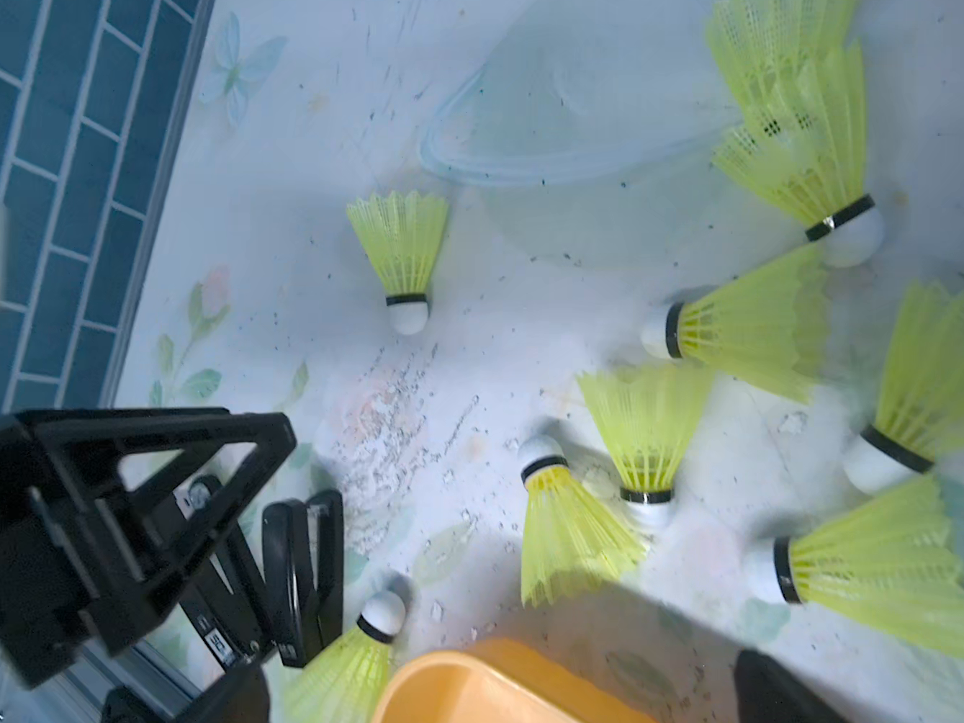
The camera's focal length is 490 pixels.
With the camera held level facing south, which way from centre lies the bracketed shuttlecock at (x=876, y=564), east or west? west
If the gripper closed right now aiming at the bracketed shuttlecock at (x=876, y=564), on which side of the gripper, from the camera's view, would the bracketed shuttlecock at (x=876, y=564) be left behind, left or right? right
In the picture, is moving to the partly hidden shuttlecock at (x=756, y=328) from the centre a move away from or towards the left edge? away from
With image rows numbered from the top starting at zero, is the row number of the partly hidden shuttlecock at (x=756, y=328) smaller than that of the bracketed shuttlecock at (x=876, y=564)? yes
